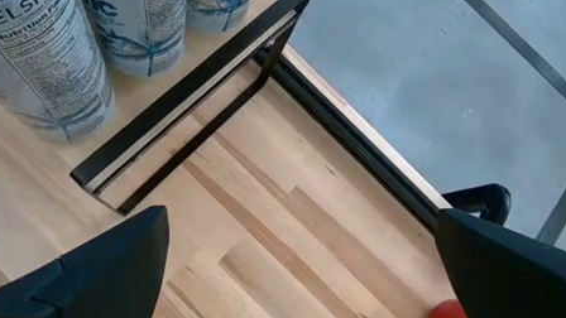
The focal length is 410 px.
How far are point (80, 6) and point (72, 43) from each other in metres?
0.015

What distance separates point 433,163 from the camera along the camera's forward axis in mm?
1493

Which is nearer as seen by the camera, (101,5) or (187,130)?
(101,5)

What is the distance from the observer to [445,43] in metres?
1.626

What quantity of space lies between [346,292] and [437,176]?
3.844 feet

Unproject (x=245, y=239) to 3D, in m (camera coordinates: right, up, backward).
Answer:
(-0.038, -0.080, -0.411)

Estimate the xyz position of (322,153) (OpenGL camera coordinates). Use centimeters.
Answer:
(4.3, 0.6, -45.2)

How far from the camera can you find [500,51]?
1.688m

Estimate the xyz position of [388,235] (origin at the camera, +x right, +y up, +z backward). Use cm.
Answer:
(11.4, -8.3, -44.9)

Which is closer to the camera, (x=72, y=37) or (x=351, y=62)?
(x=72, y=37)

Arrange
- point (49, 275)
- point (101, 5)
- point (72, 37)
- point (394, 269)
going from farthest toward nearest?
point (394, 269)
point (101, 5)
point (72, 37)
point (49, 275)

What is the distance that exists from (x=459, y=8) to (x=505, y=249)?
6.085 ft

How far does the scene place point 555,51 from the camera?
1764mm

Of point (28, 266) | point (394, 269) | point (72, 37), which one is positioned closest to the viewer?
point (72, 37)

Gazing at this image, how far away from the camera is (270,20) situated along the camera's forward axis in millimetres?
272

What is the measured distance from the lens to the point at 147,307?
9.0 cm

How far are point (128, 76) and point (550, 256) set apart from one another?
0.253 meters

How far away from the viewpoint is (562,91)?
5.651 ft

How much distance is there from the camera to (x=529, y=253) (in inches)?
3.12

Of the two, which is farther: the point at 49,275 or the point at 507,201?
the point at 507,201

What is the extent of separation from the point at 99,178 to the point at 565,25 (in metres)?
2.168

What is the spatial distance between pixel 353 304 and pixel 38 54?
36.9 cm

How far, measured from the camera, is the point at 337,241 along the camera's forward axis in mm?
434
